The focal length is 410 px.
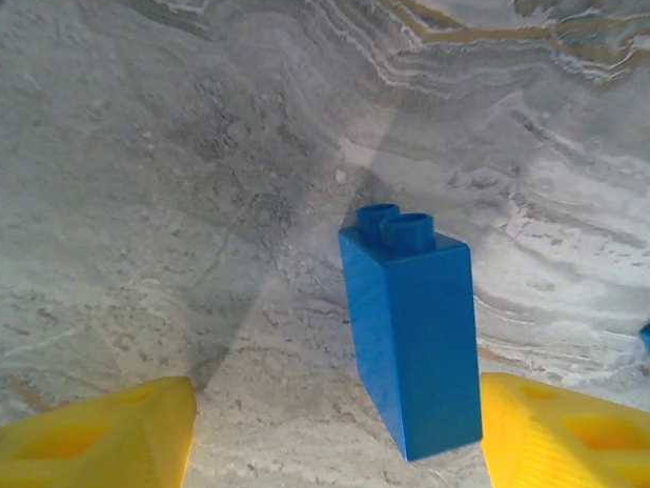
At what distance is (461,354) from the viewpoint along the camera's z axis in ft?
0.233

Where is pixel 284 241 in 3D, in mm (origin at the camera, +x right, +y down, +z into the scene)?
(-9, -1, 93)

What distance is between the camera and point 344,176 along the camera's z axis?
93 mm

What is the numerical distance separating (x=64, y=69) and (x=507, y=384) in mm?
105

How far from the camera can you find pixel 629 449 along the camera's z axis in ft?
0.203

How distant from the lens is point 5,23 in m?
0.075

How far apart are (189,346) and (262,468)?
37 mm

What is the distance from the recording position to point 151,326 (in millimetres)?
91

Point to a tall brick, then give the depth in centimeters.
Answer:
(411, 342), 6.9 centimeters

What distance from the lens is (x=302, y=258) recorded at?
95mm

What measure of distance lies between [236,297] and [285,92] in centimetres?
4.6

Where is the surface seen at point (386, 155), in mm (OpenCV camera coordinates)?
(14, -20, 94)

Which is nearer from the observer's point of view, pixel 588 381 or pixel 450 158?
pixel 450 158

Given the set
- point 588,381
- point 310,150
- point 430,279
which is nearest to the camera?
point 430,279

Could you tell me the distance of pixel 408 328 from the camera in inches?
2.70

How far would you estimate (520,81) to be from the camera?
0.097 metres

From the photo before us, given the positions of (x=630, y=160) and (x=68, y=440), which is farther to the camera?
(x=630, y=160)

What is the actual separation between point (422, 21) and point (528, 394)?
0.263ft
